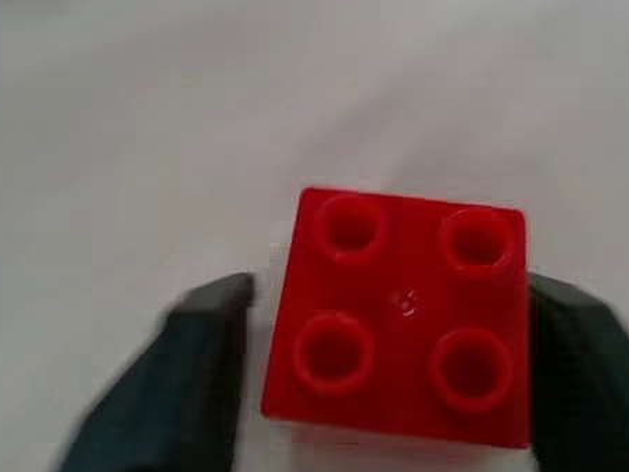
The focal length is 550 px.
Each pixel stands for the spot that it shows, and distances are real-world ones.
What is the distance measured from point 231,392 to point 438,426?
0.034 meters

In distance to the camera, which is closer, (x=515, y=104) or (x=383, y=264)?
(x=383, y=264)

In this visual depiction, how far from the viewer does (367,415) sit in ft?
0.245

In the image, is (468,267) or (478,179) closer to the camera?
(468,267)

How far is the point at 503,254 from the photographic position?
80mm

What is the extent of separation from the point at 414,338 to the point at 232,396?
33 millimetres

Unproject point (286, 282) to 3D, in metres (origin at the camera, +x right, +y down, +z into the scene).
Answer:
(-0.004, 0.007, 0.083)

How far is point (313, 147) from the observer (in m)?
0.130

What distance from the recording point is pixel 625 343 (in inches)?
2.84

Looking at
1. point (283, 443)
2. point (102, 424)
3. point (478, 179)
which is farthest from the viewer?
point (478, 179)

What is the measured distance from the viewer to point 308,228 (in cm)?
8.6

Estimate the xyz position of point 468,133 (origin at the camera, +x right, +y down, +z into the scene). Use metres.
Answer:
(0.037, -0.025, 0.129)

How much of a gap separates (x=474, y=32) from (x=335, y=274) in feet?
0.305

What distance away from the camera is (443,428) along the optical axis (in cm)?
7.3

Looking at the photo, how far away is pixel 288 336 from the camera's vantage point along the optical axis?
3.14 inches

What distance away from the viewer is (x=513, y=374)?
7.3 centimetres

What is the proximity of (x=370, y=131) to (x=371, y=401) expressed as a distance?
74 millimetres

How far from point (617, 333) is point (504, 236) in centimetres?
2.1

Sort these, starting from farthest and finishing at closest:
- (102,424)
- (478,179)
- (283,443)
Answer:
(478,179), (283,443), (102,424)

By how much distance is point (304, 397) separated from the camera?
3.01 inches

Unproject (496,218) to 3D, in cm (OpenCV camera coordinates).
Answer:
(2.7, -0.3, 8.1)

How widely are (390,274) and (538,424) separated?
0.034 metres

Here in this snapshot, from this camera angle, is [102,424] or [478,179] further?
[478,179]
